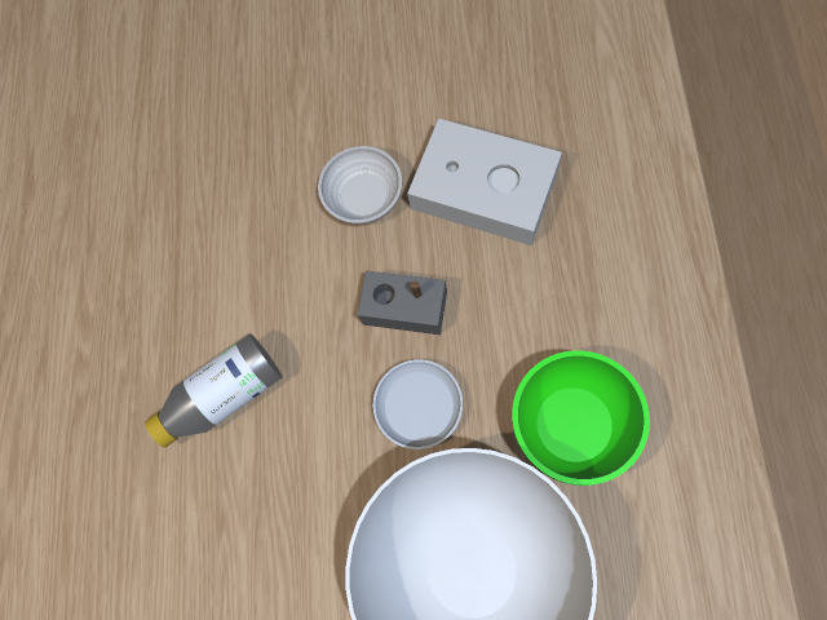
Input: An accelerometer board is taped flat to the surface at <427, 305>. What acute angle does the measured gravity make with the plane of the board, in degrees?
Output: 90
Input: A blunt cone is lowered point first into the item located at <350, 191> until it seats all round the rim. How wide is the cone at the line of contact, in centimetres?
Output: 7.6
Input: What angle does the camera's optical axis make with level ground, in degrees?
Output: 71
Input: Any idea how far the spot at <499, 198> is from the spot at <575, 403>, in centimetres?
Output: 20.1
